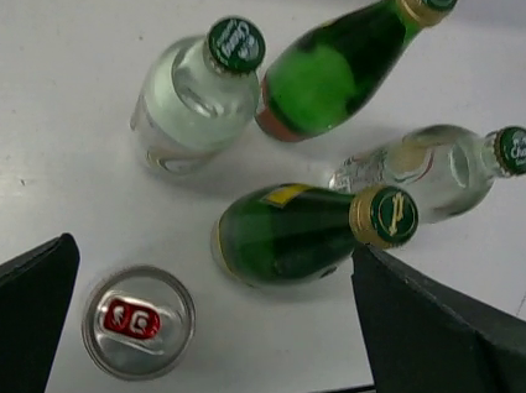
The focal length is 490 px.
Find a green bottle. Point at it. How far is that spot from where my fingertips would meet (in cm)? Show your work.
Where the fingertips would meet: at (212, 252), depth ~ 14.9 cm
Green bottle: at (334, 68), depth ~ 29.3 cm
Ahead = object depth - fingertip depth = 29.3 - 14.9 = 14.4 cm
Right of the fingertips ~ 6.8 cm
Down from the fingertips ~ -9.4 cm
Straight-line distance = sqrt(ahead**2 + right**2 + down**2) = sqrt(14.4**2 + 6.8**2 + (-9.4)**2) = 18.5 cm
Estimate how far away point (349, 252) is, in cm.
24.4
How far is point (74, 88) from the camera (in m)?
0.355
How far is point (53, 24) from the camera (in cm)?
35.7
